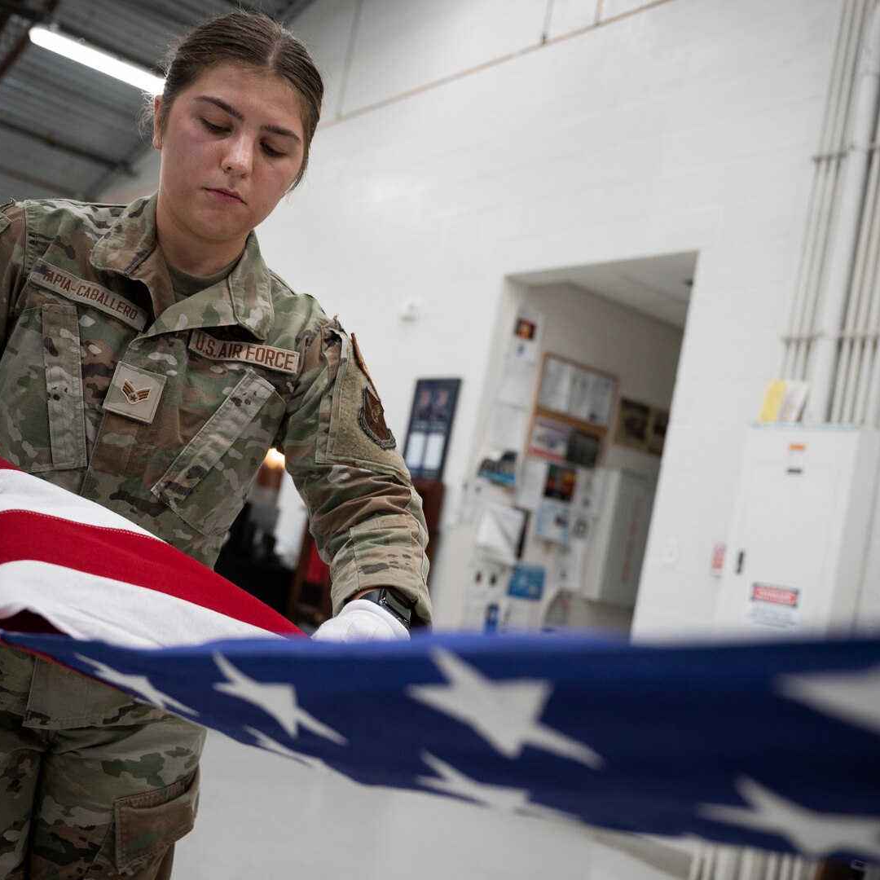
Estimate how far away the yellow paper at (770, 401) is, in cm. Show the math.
Edge pixels: (778, 379), (766, 423)
Actual size ≈ 19.6 cm
Size in the image = √((778 − 766)² + (423 − 379)²) = 46 px
Focal length ≈ 1010 px
Depth = focal length × actual size / size in the image = 1010 × 19.6 / 46 = 430.3 cm
